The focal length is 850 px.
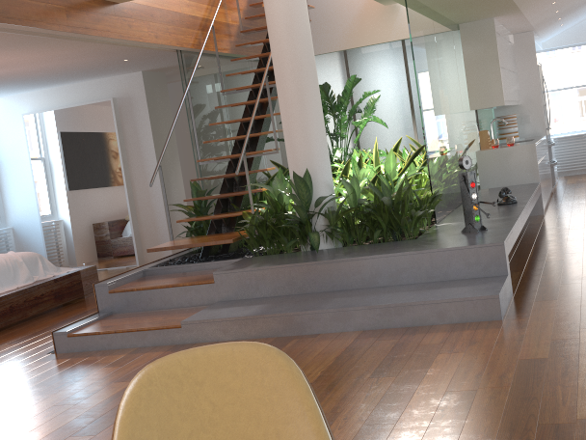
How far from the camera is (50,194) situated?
11.0 m

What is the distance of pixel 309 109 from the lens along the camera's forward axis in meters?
6.52

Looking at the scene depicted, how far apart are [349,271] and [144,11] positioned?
3280mm

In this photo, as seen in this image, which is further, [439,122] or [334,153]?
[334,153]

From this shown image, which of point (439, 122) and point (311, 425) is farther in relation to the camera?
point (439, 122)

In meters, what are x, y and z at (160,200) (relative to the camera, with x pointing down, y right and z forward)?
(-0.24, -1.63, 10.62)

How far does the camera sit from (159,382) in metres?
2.04

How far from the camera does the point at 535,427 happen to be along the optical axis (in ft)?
10.5

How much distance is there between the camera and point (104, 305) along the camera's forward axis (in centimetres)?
656

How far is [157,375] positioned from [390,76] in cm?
898

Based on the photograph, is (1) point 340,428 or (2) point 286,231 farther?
(2) point 286,231

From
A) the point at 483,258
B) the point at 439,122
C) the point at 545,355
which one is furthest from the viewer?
the point at 439,122

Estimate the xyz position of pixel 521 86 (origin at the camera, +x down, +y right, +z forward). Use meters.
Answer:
(-1.87, 3.21, 11.88)

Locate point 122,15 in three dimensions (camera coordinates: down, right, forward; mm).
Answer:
(-1715, -1429, 7263)

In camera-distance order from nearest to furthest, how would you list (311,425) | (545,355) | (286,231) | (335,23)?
1. (311,425)
2. (545,355)
3. (286,231)
4. (335,23)

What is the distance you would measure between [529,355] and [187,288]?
2.89 m

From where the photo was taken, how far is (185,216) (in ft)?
36.5

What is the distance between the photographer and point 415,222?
20.8ft

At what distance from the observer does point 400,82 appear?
34.8 ft

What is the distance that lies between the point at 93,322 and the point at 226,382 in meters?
4.44

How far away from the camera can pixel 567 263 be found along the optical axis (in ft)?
21.0

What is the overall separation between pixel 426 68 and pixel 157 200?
4423 mm

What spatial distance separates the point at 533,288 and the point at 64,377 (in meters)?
3.08
